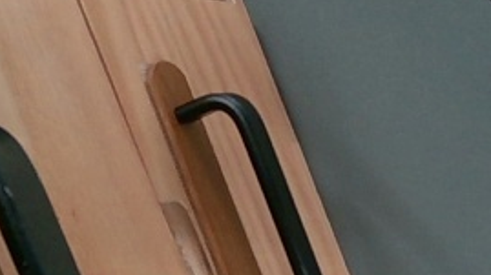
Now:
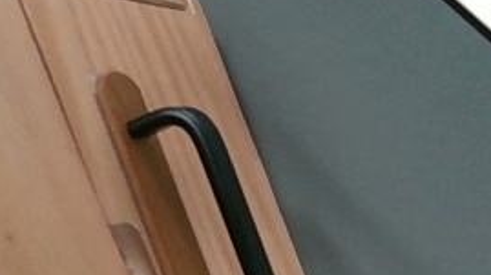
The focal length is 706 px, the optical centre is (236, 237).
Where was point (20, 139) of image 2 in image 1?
[81, 125]
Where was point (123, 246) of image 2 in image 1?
[172, 223]
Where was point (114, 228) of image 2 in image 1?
[164, 206]
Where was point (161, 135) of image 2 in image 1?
[206, 120]
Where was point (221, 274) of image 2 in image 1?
[262, 250]
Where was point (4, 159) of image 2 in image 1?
[67, 143]
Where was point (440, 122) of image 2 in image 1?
[472, 105]
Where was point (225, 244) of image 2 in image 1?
[265, 223]
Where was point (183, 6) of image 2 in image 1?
out of view
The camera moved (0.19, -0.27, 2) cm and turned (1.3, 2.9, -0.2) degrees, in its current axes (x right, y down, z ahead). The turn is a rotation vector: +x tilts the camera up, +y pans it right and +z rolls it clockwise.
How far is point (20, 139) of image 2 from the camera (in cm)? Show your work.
In image 1: (81, 125)
Lens distortion: small
Corrected for the turn = (81, 125) rotated by (-1.3, -2.9, 0.2) degrees = (44, 139)
Shift in x = 44 - 20 = 24 px
Pixels from centre = 44 - 236 = -192 px
Depth = (focal length × move right - pixels from centre × move ahead) / shift = (706 × 0.19 - (-192) × 2) / 24 = (134.14 - (-384)) / 24 = 518.14 / 24 = 21.6 cm
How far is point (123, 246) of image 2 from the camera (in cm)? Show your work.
In image 1: (172, 223)
Lens distortion: small
Corrected for the turn = (172, 223) rotated by (-1.3, -2.9, 0.2) degrees = (136, 239)
Shift in x = 136 - 123 = 13 px
Pixels from centre = 136 - 236 = -100 px
Depth = (focal length × move right - pixels from centre × move ahead) / shift = (706 × 0.19 - (-100) × 2) / 13 = (134.14 - (-200)) / 13 = 334.14 / 13 = 25.7 cm
